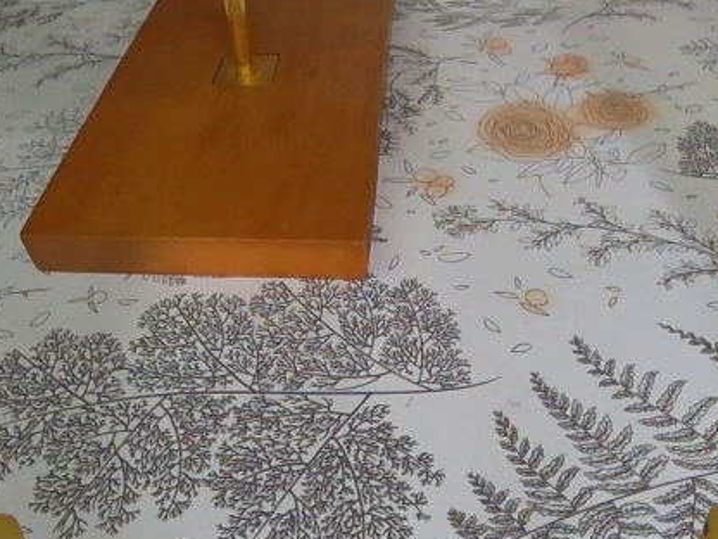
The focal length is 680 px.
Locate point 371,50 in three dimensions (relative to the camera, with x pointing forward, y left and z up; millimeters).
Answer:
(301, -6, 97)

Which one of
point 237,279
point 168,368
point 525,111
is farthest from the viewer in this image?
point 525,111

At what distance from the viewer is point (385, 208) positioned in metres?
0.256

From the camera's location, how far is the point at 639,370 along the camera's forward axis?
0.201m

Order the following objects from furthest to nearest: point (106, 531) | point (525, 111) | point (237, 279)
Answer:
point (525, 111) > point (237, 279) > point (106, 531)

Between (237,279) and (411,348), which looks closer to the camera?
(411,348)

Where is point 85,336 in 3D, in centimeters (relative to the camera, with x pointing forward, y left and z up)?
(22.1, 9.0, -2.2)

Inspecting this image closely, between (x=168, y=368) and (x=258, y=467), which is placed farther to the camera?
(x=168, y=368)

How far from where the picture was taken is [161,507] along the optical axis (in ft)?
0.586

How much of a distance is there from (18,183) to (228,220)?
0.109 m

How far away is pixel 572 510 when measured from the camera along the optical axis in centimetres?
17.3

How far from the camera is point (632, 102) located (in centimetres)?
29.6

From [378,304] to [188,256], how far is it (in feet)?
0.220

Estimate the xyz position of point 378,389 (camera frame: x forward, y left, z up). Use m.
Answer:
(0.201, -0.006, -0.036)

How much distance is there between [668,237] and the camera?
239 millimetres

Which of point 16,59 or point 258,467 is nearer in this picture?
point 258,467

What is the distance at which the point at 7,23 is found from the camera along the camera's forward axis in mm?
376

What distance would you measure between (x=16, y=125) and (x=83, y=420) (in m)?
0.172

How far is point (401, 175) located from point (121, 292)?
115 millimetres

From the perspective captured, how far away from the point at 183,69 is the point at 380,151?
9.7cm

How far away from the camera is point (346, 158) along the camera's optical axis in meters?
0.250

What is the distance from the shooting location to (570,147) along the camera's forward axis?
276mm

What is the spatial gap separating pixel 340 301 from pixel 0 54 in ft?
0.829
